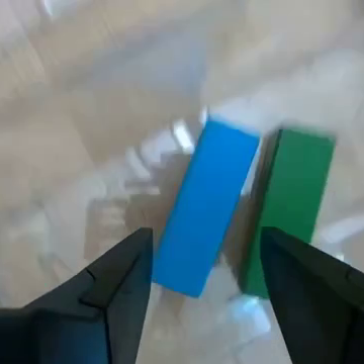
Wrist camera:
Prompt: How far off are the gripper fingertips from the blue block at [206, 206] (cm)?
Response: 3.3

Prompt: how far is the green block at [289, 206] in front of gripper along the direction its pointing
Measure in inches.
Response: 1.2

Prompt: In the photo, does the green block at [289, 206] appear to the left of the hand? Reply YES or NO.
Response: NO

